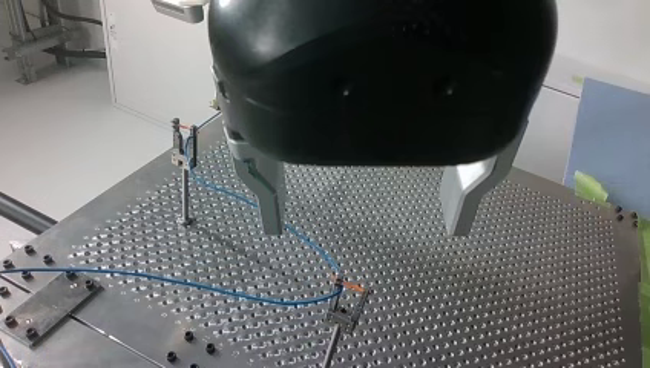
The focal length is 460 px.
Find the depth of the surface at (379, 296). Give it in cm. Tell me briefly.
=> Approximately 64.4cm.
How far away from the viewer does the surface at (189, 203) sit in cm? Tell me briefly.
=> About 67.2cm from the camera.
Give me the depth of the surface at (131, 201). Give it in cm. Answer in a sentence.
=> It's 69.6cm away.
Do you think the surface at (371, 347) or the surface at (584, 29) is closer to the camera? Tell me briefly.
=> the surface at (371, 347)
What is the Euclidean distance between the surface at (379, 296) and the surface at (95, 45) in cm? Tell me briefly.
=> Approximately 220.5cm.
